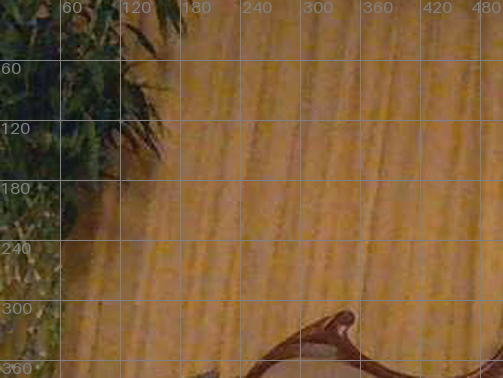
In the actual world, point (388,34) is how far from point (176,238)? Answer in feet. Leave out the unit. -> 4.0
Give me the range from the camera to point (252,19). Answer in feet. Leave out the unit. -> 9.0
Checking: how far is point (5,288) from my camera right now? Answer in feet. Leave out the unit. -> 6.7
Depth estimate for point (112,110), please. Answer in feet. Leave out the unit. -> 7.0
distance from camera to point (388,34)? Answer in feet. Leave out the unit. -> 8.7
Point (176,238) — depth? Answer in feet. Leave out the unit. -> 8.8
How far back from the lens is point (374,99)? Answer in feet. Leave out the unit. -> 8.6
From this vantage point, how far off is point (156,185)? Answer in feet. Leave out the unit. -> 8.9
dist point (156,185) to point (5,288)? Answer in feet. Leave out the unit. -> 2.7
